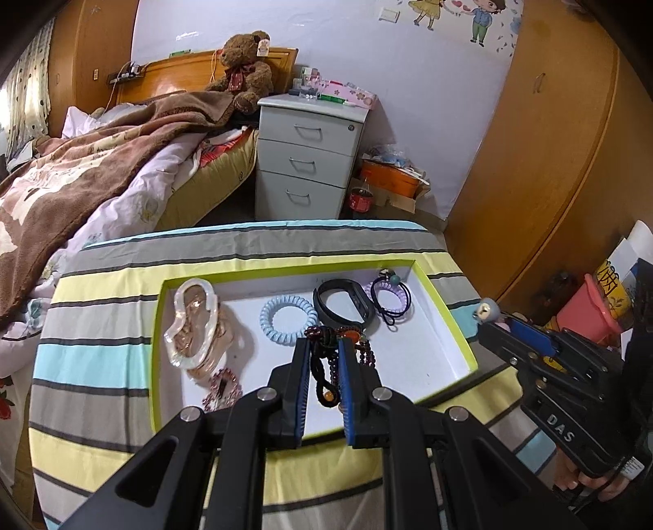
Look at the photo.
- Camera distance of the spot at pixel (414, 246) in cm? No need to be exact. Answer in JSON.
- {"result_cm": 36}
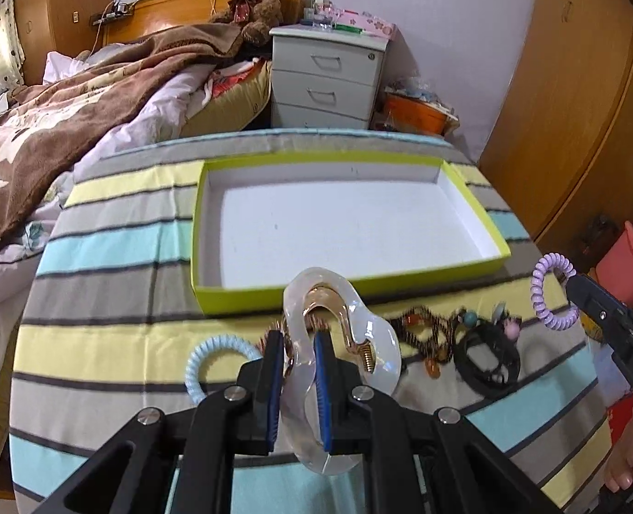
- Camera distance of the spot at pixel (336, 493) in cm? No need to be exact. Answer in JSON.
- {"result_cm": 13}
